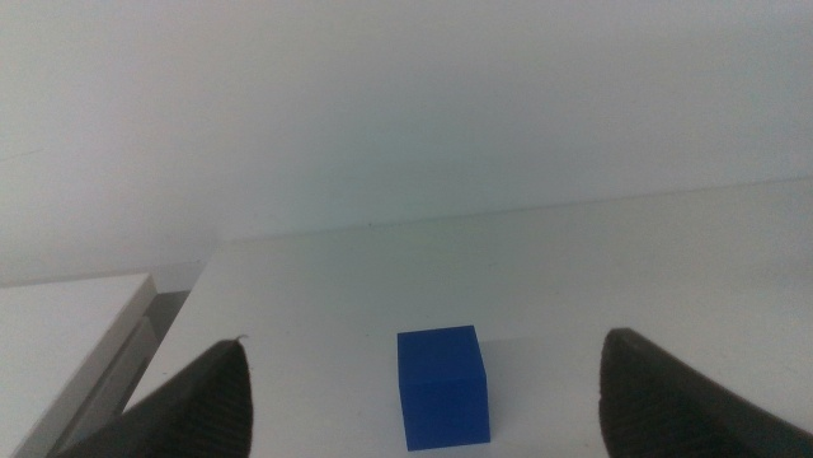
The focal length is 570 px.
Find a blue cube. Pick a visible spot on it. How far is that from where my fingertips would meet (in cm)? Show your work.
Where the fingertips would meet: pixel (430, 370), depth: about 11.9 cm
Blue cube: pixel (441, 370), depth: about 32.5 cm
Forward = object depth - fingertip depth = 32.5 - 11.9 = 20.6 cm
Right of the fingertips: about 1.2 cm
Down from the fingertips: about 5.0 cm
Distance = sqrt(forward^2 + right^2 + down^2) = sqrt(20.6^2 + 1.2^2 + 5.0^2) = 21.2 cm
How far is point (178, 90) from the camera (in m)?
0.583
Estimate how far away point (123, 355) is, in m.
0.527
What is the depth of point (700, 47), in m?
0.578
